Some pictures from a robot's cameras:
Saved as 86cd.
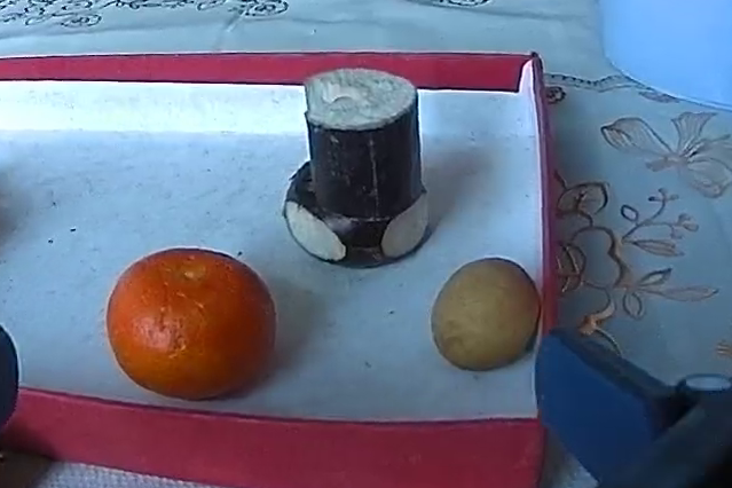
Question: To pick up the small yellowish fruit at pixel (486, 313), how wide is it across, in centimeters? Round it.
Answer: 3

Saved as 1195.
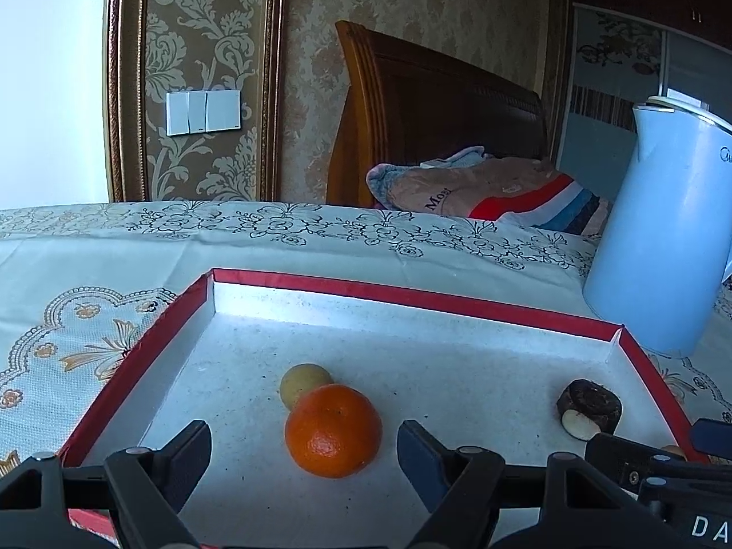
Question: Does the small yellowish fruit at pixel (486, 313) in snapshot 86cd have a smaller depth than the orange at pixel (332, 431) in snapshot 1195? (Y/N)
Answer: N

